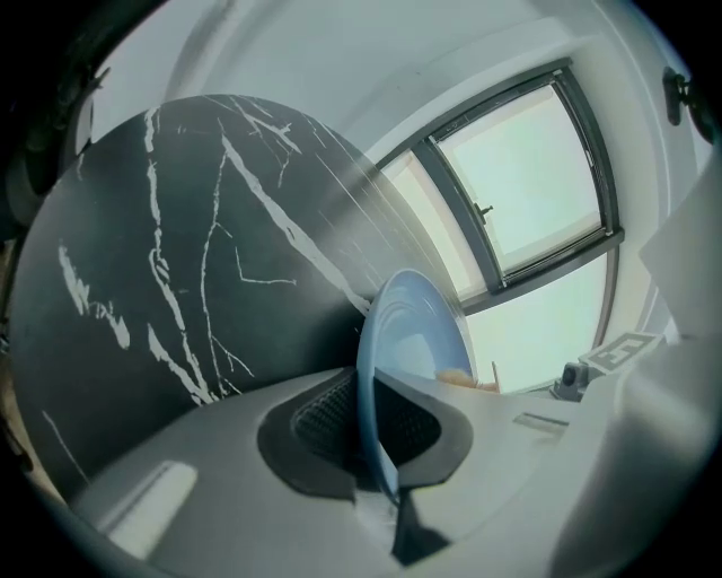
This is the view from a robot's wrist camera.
### For this image, determine the depth of the point at 378,128.
The point at 378,128 sits about 38.1 cm away.

### is the point at 509,370 more distant from the lens than the point at 230,356
Yep

### How far are the point at 509,370 and the point at 378,128 from each other?
I'd say 206.4 cm.

### Tell me if the point at 342,323 is nearer to the camera than 6.5 cm.
Nope

### depth of the point at 419,265
Its depth is about 33.9 cm.

